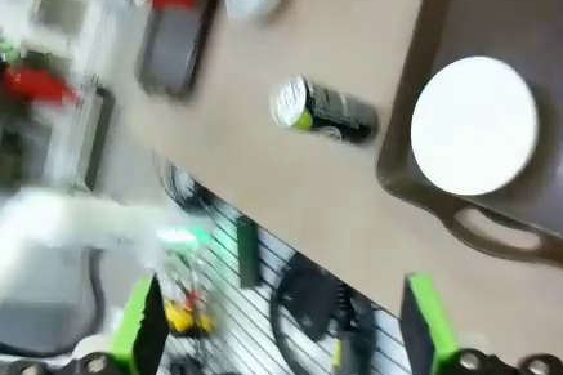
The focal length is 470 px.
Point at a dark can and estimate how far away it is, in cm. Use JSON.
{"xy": [303, 106], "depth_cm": 43.9}
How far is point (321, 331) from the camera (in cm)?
70.7
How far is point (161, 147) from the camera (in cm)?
94.8
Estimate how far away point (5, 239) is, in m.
0.833
